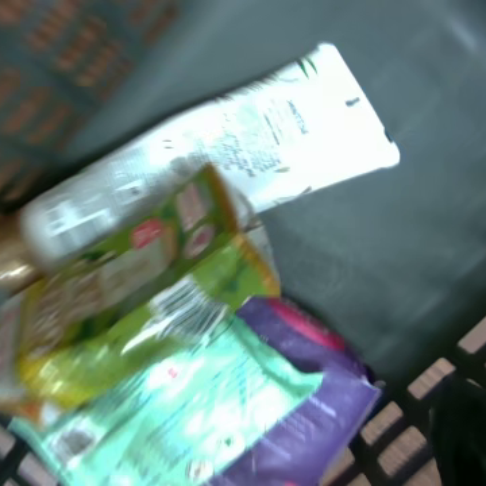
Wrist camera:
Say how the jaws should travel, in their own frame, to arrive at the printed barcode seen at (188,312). 2 millimeters to the left / 24 millimeters down / 67 millimeters forward
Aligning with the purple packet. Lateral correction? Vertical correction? 45 millimeters to the right / 111 millimeters down
